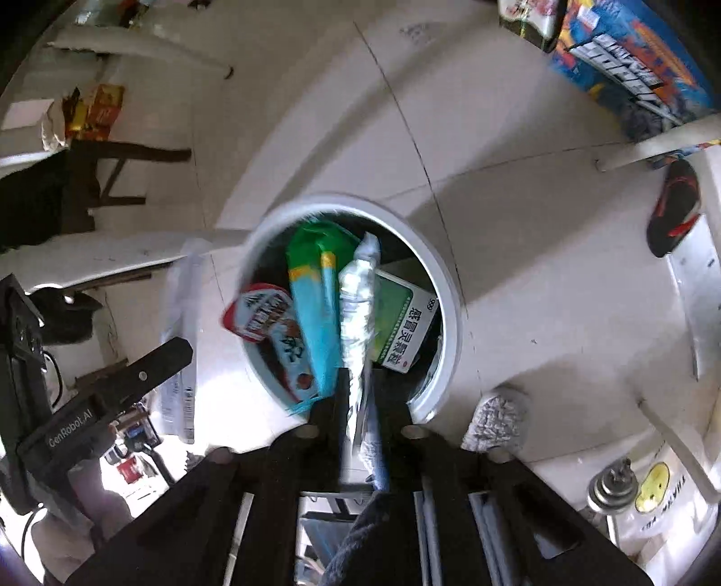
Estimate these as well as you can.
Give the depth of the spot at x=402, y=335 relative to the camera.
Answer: The distance between the lens and the spot at x=402, y=335 is 26.6 cm.
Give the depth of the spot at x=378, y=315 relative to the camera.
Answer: The distance between the lens and the spot at x=378, y=315 is 26.1 cm.
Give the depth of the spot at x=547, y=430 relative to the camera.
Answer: The distance between the lens and the spot at x=547, y=430 is 42.1 cm.
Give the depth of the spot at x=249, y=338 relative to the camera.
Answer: The distance between the lens and the spot at x=249, y=338 is 31.0 cm.
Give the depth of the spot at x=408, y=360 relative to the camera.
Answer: The distance between the lens and the spot at x=408, y=360 is 27.0 cm.
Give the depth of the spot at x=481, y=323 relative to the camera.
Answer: The distance between the lens and the spot at x=481, y=323 is 44.5 cm.
